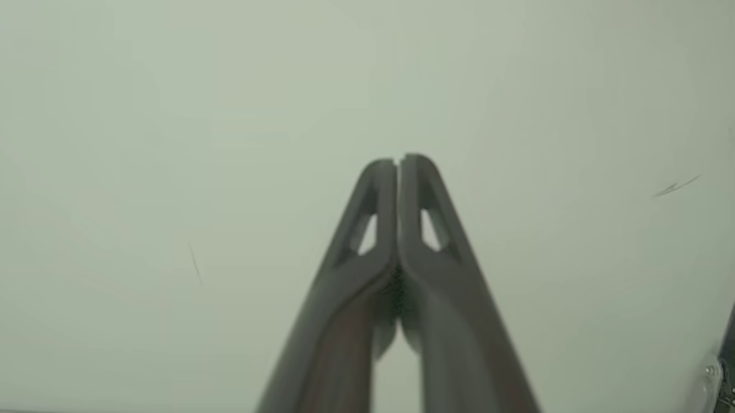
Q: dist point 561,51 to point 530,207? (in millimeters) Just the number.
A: 232
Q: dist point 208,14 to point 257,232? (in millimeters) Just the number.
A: 326
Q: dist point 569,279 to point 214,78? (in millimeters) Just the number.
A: 614
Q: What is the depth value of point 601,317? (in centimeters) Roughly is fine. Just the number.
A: 99
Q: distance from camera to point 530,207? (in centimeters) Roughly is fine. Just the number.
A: 90
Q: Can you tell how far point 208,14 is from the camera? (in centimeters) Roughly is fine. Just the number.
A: 76
